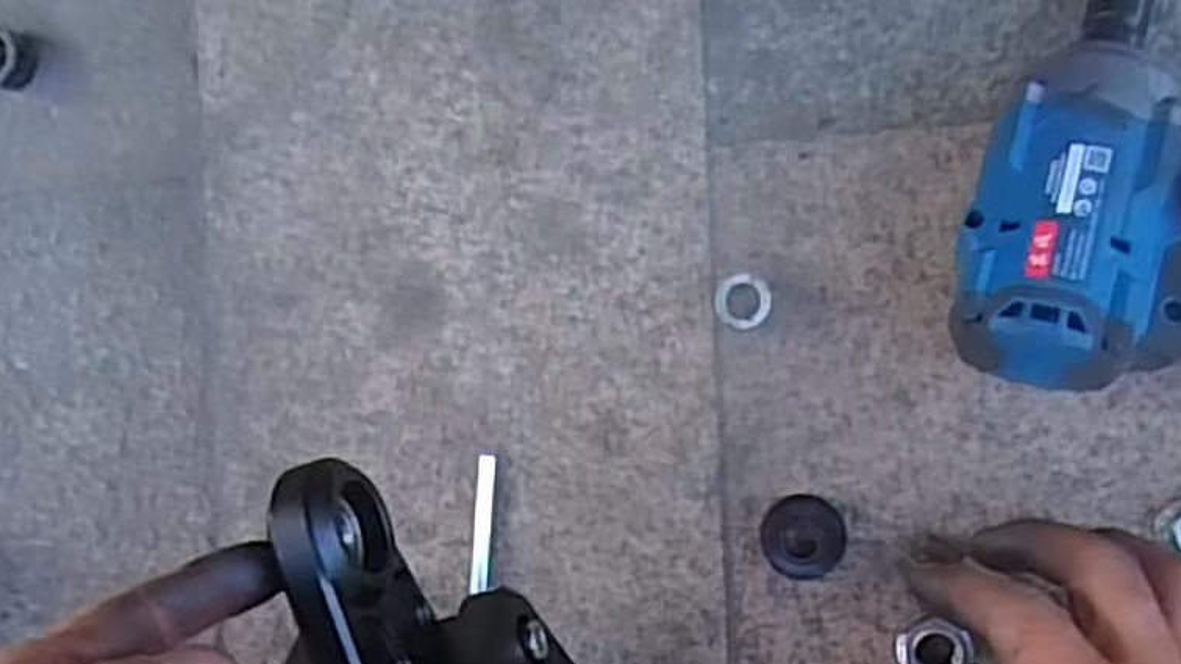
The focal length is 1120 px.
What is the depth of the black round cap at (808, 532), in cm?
41.0
